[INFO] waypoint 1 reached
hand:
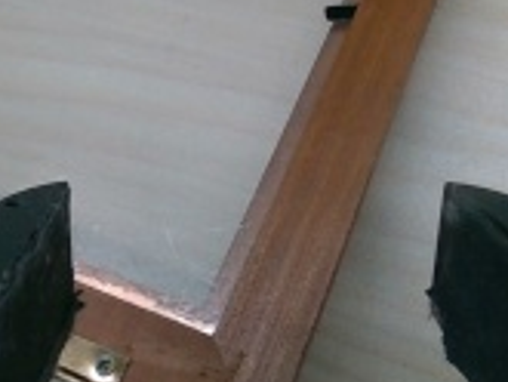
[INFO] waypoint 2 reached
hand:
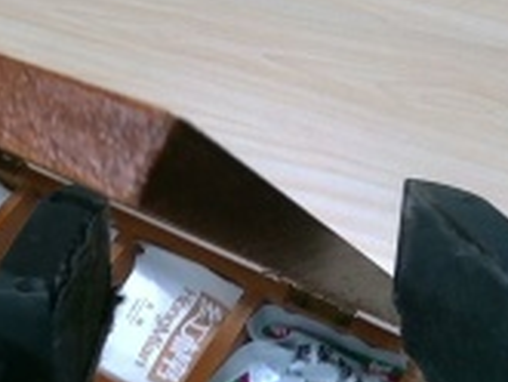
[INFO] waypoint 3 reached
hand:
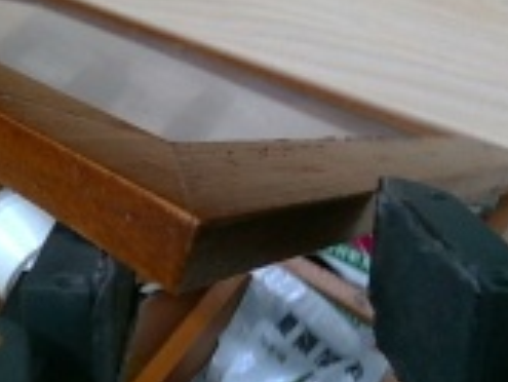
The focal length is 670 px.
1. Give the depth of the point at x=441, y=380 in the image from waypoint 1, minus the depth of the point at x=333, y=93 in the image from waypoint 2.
-8.4 in.
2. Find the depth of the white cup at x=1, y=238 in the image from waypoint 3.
About 10.3 in.
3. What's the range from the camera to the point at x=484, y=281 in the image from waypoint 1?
About 3.3 in.
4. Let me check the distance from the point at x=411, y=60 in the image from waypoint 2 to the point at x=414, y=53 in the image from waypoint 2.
About 0.2 in.
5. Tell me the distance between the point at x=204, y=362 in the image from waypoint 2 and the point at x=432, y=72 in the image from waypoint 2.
About 8.7 in.
